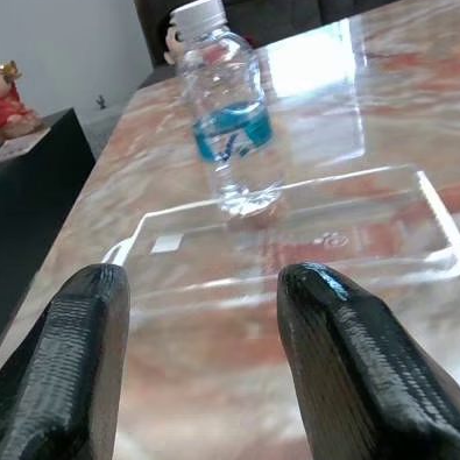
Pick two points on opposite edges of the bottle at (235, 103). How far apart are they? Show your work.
Physical span ≈ 4.5 cm
Opposite edges: (193, 114), (264, 96)
Apparent span = √((264 - 193)² + (114 - 96)²) = 73 px
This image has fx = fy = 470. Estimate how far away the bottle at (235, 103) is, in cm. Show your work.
Depth = focal length · physical span / apparent span = 470 · 4.5 / 73 = 29.0 cm
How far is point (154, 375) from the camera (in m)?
0.223
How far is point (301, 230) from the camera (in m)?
0.286
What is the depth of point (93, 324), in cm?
6.9
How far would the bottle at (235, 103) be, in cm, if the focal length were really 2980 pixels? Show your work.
Depth = focal length · physical span / apparent span = 2980 · 4.5 / 73 = 183.7 cm
